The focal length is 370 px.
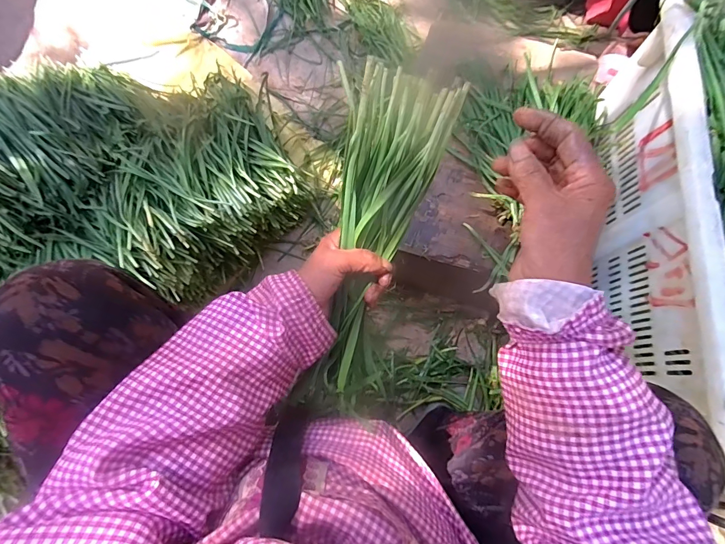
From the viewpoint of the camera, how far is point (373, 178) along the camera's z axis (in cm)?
32.6

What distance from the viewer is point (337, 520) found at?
25.9 centimetres

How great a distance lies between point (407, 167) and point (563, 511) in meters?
0.278

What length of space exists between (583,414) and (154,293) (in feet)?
1.219

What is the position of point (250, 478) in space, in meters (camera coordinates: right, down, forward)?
(-0.095, 0.175, 0.311)

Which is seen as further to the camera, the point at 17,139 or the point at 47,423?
the point at 17,139

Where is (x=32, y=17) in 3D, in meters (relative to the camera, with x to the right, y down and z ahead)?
(-0.842, -0.650, 0.934)

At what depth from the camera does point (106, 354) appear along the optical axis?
281 millimetres

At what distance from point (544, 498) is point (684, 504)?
8.6 centimetres

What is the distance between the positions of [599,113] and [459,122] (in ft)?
0.822

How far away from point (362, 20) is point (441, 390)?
0.876 metres

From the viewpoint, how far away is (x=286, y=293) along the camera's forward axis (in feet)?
1.046

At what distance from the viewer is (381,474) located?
32.9 centimetres

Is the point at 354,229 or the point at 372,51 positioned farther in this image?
the point at 372,51

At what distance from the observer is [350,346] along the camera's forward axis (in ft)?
1.193

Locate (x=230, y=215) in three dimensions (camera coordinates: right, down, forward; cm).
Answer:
(-21.4, -9.2, 59.5)

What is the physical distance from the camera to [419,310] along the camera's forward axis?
72.7 centimetres

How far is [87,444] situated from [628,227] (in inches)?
25.91

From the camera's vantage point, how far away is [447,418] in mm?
592

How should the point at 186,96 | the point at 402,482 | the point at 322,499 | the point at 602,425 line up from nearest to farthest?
the point at 602,425, the point at 322,499, the point at 402,482, the point at 186,96

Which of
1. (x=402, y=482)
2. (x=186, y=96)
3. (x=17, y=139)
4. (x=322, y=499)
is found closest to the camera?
(x=322, y=499)

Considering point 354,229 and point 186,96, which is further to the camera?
point 186,96

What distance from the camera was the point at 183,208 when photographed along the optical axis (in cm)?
57.8
